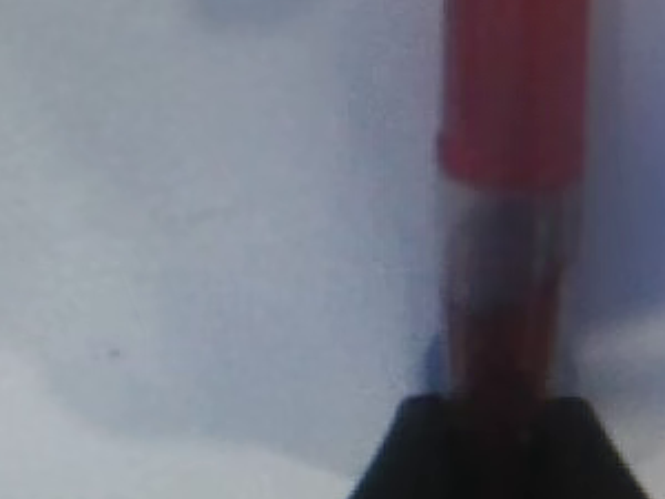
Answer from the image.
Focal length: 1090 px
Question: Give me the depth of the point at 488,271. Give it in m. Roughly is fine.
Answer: Roughly 0.10 metres.

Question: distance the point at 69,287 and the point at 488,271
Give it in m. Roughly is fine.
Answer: Roughly 0.05 metres.

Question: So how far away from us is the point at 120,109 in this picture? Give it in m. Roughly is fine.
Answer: Roughly 0.11 metres.

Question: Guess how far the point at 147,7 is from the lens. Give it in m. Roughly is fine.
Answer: Roughly 0.11 metres.

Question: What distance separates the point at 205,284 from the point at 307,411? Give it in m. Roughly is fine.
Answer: Roughly 0.02 metres.

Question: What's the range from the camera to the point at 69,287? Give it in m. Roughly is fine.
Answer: Roughly 0.12 metres.

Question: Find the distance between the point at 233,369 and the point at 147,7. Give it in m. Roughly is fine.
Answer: Roughly 0.04 metres.

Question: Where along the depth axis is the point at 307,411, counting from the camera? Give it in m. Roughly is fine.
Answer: Roughly 0.13 metres.

